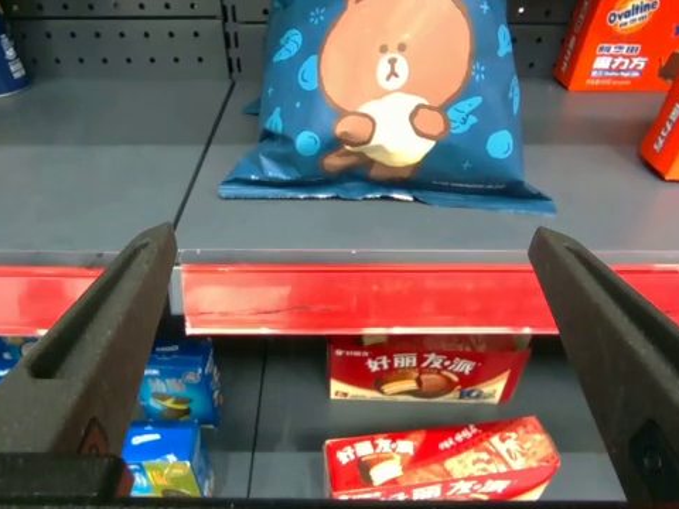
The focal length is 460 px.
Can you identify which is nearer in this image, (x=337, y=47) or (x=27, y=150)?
(x=337, y=47)

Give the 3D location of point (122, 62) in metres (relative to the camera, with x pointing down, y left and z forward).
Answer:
(-0.197, 0.223, 0.465)

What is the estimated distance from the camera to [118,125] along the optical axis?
389mm

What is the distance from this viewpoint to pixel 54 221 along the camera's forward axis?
0.923 ft

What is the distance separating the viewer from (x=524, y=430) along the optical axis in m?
0.511

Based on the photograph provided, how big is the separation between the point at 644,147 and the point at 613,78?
5.94 inches

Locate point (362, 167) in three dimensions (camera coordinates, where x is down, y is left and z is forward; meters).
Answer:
(-0.055, -0.014, 0.294)

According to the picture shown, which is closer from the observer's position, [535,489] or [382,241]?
[382,241]

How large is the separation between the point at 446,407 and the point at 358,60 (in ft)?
1.687

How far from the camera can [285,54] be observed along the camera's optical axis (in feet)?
0.930

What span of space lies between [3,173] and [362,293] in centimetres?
27.6

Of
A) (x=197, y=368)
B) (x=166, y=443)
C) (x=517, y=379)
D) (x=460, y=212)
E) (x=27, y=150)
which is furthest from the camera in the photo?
(x=517, y=379)

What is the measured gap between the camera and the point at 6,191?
12.03 inches

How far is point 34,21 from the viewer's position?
438mm

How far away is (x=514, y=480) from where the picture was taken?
0.480 metres

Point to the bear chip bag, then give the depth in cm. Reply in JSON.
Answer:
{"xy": [389, 99], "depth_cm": 26.7}

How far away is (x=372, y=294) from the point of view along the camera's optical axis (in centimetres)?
26.2

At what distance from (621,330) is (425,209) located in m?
0.218
